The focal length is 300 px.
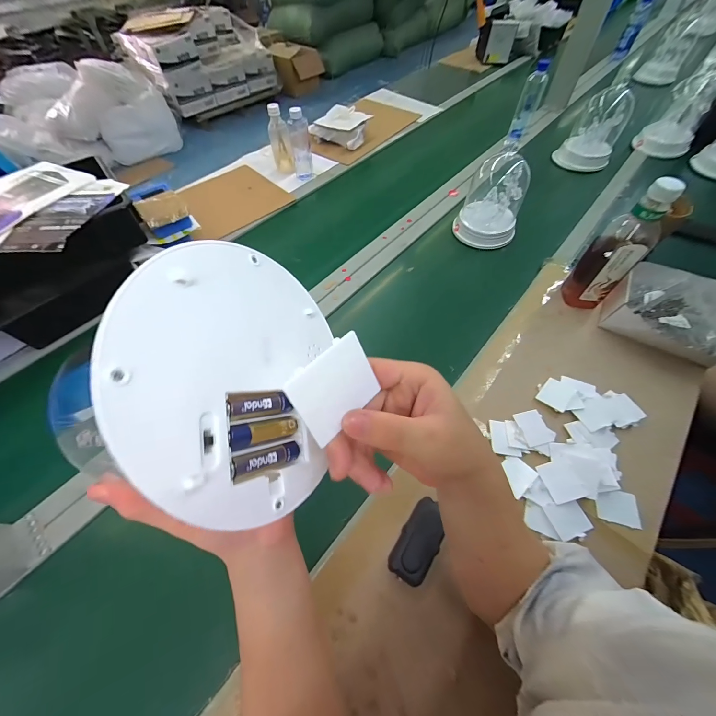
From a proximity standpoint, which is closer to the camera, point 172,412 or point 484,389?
point 172,412

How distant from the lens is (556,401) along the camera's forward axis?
0.52 m

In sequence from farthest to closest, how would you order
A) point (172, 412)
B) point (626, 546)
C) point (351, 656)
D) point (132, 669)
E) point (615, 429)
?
point (132, 669) → point (615, 429) → point (626, 546) → point (351, 656) → point (172, 412)

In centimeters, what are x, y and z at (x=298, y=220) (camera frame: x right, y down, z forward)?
(-17.2, -39.7, 87.6)

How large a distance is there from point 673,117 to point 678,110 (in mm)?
18

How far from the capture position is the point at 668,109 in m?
1.05

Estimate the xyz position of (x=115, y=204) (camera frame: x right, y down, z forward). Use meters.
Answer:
(-0.473, -0.300, 0.592)

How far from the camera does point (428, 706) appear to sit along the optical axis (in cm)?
33.9

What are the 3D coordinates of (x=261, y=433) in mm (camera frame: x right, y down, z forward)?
(-54, 43, 171)

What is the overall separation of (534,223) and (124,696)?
1.48 m

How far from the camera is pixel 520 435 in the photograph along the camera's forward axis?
0.49m

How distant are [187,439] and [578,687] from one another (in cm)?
29.4

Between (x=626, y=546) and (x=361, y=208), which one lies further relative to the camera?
(x=361, y=208)

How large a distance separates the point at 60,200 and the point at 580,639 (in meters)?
0.98

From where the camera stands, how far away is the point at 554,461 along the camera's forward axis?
1.504 ft

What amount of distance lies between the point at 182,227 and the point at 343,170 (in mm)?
571

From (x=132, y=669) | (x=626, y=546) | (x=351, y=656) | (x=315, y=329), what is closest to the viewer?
(x=315, y=329)

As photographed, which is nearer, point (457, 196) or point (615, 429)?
point (615, 429)

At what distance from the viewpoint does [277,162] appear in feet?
3.30

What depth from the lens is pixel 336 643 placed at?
37.0cm

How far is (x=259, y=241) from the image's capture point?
0.79 metres

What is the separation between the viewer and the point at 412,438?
0.18m

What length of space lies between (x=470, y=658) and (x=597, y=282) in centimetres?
64.9
